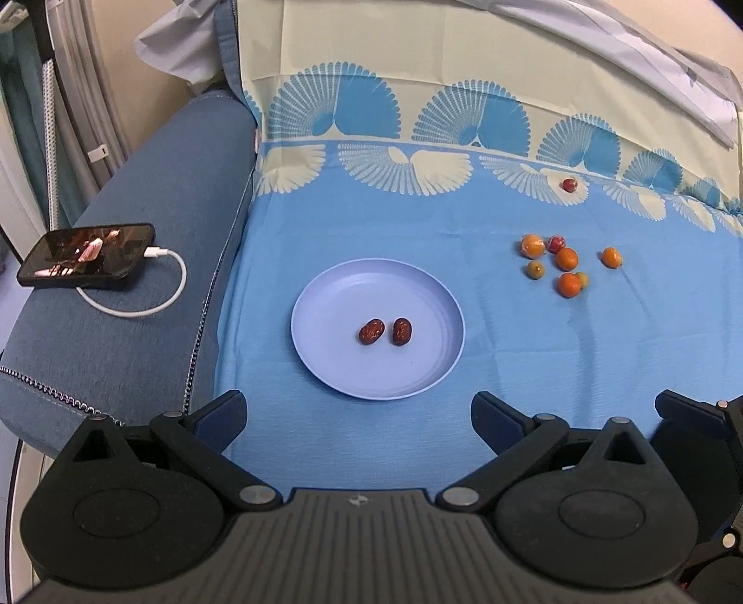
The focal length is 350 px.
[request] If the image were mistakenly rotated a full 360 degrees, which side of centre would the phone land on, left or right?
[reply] left
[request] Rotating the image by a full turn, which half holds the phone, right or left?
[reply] left
